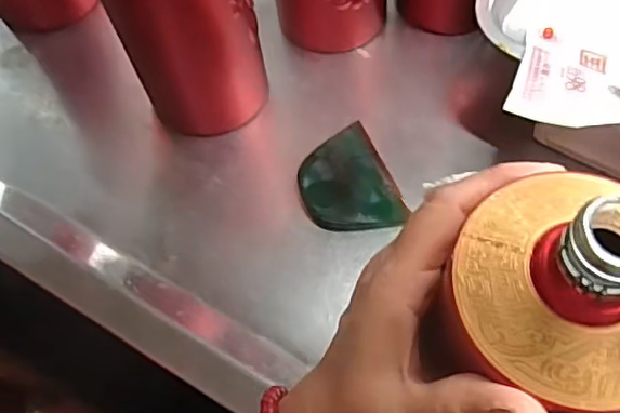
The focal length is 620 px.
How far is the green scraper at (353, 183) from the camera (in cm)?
40.6
